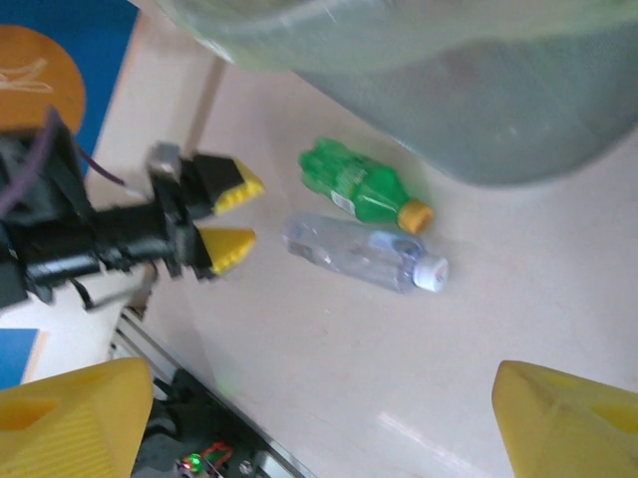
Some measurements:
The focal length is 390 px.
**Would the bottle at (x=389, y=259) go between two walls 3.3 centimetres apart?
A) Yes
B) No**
B)

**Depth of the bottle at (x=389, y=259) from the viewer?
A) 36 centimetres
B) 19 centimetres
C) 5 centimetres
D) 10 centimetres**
A)

